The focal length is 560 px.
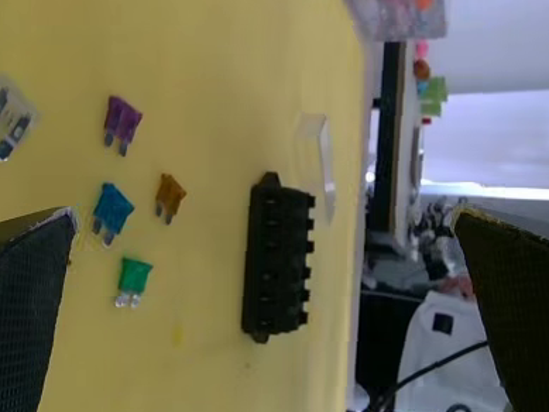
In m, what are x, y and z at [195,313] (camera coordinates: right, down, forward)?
(-0.039, 0.052, 0.266)

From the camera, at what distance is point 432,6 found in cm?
74.7

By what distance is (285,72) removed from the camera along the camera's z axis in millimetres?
406

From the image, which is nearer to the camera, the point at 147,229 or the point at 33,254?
the point at 33,254

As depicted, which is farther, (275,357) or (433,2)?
(433,2)

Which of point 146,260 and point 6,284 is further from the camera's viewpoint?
point 146,260

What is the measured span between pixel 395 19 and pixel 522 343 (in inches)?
30.69

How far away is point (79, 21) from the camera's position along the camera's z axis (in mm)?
169

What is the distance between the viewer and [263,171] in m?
0.366

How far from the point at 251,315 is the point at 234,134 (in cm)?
11.2

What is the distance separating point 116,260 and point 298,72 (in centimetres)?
28.5

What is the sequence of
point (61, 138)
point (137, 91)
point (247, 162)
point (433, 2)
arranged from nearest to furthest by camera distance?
1. point (61, 138)
2. point (137, 91)
3. point (247, 162)
4. point (433, 2)

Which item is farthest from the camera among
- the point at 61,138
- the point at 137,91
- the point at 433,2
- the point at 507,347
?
the point at 433,2

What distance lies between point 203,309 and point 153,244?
0.069 meters

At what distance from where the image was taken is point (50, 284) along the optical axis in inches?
3.36

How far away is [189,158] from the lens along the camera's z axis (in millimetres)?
253

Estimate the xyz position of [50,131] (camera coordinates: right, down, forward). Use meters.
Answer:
(-0.067, -0.022, 0.157)

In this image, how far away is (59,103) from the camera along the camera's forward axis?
6.33 inches

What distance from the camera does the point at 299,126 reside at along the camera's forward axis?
1.472ft

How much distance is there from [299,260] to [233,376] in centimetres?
8.3

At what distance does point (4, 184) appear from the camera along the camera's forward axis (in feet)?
0.458

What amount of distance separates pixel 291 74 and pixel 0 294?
0.376 m

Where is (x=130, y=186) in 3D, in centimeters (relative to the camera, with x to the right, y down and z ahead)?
(-5.5, -0.7, 20.3)
